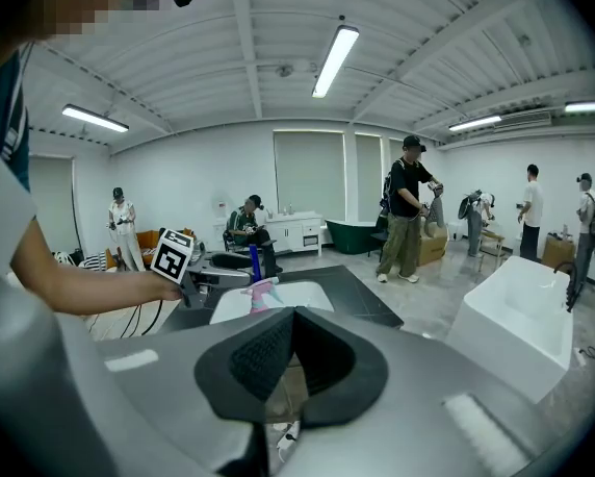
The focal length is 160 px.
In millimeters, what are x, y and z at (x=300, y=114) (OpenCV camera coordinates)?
(61, -2509, 2644)

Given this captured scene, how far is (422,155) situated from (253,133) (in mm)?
4637

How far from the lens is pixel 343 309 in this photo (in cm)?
58.4

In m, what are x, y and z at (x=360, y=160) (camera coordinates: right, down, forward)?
(1.521, -1.845, 3.372)

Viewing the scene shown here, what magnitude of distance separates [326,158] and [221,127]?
2419 mm

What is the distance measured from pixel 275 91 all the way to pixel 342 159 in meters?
2.066

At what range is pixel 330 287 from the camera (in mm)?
733

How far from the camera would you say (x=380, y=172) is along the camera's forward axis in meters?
3.544

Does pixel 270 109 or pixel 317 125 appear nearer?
pixel 270 109

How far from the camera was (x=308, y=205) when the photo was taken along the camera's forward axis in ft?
11.527

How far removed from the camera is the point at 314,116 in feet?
8.828

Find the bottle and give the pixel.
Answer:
(258,294)

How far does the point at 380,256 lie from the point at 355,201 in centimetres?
146.3

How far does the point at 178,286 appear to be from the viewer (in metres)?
0.263

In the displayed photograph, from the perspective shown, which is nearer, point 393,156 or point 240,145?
point 240,145

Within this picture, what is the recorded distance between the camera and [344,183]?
11.520ft

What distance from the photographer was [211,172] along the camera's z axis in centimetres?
289.4

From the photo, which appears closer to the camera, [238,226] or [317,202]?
[238,226]
